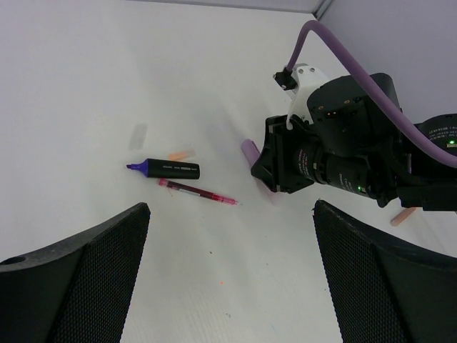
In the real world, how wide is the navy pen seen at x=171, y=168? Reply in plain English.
My estimate is 1.0 in.
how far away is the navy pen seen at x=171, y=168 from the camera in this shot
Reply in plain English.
Maybe 15.2 in.
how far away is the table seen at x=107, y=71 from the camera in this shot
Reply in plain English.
The depth is 17.2 in.
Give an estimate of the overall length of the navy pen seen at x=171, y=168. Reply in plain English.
I make the navy pen seen at x=171, y=168 about 3.9 in.
